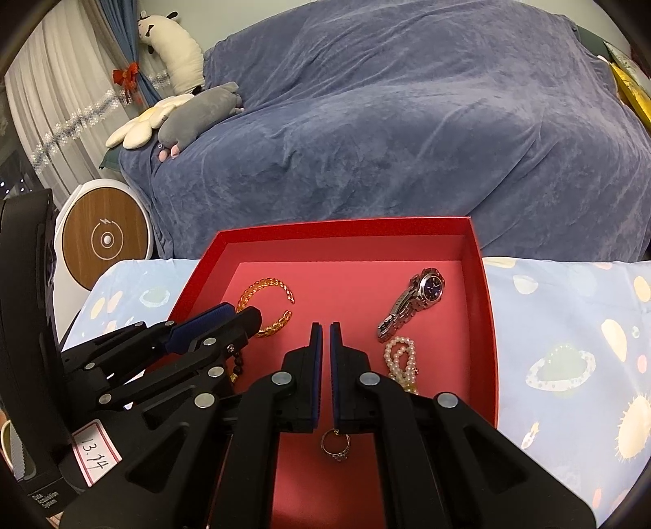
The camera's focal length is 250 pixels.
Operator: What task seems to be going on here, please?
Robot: The gripper seems to be getting ready to pick up or sort pieces of jewellery.
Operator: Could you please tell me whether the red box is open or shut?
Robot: The red box is open.
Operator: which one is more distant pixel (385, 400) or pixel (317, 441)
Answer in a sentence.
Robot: Pixel (317, 441) lies farther out.
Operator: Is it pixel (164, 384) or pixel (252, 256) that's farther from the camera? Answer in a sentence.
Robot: Pixel (252, 256) is deeper.
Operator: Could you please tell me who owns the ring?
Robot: I'm afraid I can't tell who owns the ring from this photo.
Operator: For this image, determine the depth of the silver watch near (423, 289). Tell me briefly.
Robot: About 0.175 m from the camera.
